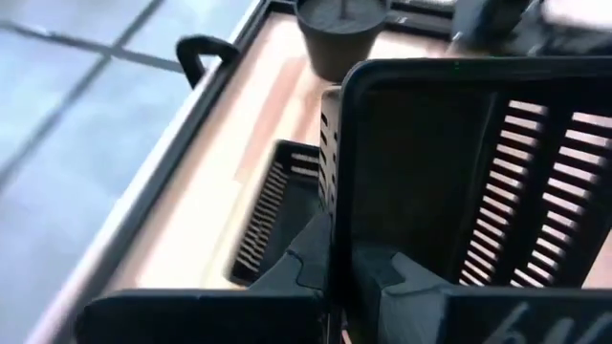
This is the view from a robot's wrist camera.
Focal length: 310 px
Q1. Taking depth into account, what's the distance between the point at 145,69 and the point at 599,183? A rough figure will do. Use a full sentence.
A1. The Euclidean distance from the point at 145,69 to the point at 599,183 measures 81 inches.

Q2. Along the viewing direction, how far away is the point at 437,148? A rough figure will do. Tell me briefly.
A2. The point at 437,148 sits 6 inches from the camera.

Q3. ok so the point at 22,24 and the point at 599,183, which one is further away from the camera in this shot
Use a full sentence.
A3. As for the point at 22,24 and the point at 599,183, the farther away is the point at 22,24.

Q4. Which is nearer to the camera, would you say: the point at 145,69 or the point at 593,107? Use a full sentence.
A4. Looking at the point at 145,69 and the point at 593,107, the camera sits closer to the point at 593,107.

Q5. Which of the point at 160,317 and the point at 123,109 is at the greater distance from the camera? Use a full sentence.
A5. Comparing how far the point at 160,317 and the point at 123,109 are from the camera, the farther is the point at 123,109.

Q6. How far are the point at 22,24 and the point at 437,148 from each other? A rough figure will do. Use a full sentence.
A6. A straight line from the point at 22,24 to the point at 437,148 would be 112 inches long.

